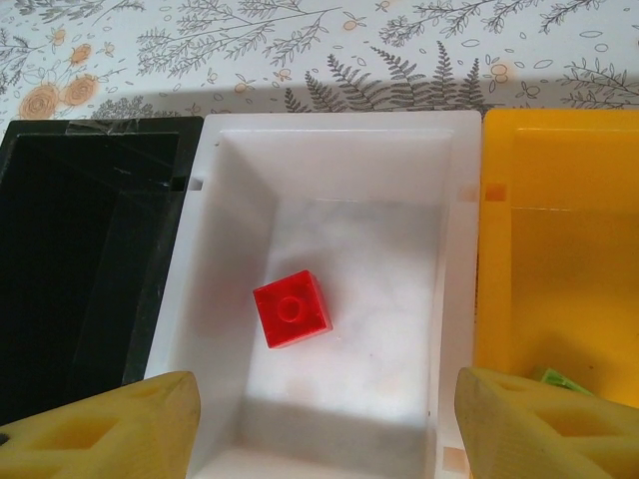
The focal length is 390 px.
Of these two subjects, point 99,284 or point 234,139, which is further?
point 99,284

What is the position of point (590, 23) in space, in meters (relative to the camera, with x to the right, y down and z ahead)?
(0.161, -0.129, 0.231)

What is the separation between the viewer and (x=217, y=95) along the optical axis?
28.3cm

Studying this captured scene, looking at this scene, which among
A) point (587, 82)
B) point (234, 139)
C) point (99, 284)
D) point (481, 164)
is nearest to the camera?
point (481, 164)

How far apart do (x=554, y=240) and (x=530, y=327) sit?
4.6 cm

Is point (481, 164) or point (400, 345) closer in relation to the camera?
point (481, 164)

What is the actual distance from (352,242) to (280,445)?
0.381ft

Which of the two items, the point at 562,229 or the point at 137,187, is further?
the point at 137,187

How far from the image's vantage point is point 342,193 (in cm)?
22.3

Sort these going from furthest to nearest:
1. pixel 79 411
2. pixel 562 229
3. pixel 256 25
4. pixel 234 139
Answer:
pixel 256 25
pixel 562 229
pixel 234 139
pixel 79 411

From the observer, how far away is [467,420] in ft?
0.288

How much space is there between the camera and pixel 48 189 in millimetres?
221

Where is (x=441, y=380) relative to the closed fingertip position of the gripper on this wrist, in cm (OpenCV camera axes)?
(3.8, 1.1, 3.5)

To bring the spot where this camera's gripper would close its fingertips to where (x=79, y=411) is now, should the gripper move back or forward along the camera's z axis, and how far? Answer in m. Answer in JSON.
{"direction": "back", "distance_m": 0.022}

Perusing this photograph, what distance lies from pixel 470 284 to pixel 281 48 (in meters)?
0.229

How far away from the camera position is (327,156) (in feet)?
0.589

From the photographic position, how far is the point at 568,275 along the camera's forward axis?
19.3 cm

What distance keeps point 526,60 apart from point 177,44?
255 mm

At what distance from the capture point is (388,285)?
0.214m

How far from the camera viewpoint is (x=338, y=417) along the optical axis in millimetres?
202

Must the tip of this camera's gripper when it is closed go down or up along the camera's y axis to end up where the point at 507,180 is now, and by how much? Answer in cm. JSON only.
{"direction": "up", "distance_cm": 5.7}

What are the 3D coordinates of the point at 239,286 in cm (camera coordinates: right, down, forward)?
(-4.3, 2.4, 20.0)

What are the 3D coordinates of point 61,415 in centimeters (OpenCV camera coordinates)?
(-4.7, 3.2, 6.9)

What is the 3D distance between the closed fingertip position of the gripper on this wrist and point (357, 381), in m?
0.119

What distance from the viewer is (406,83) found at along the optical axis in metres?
0.249

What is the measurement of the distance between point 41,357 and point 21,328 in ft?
0.076

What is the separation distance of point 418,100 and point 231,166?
131 mm
